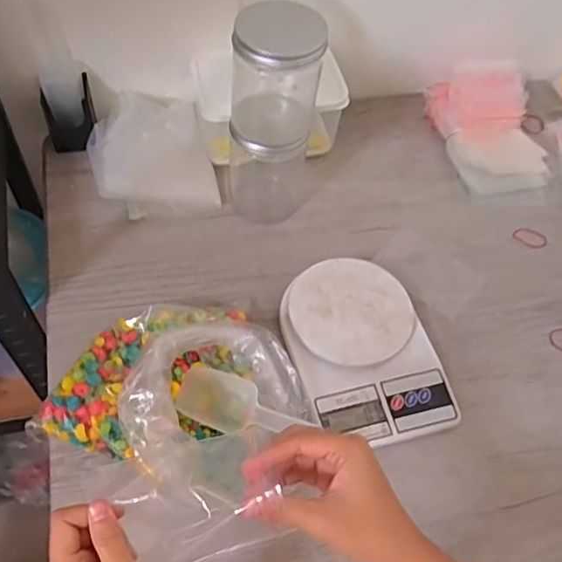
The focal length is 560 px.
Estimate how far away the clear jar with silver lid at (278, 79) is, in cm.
55.7
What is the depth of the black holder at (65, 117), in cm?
72.9
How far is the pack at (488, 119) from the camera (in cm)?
74.5
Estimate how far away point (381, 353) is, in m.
0.58
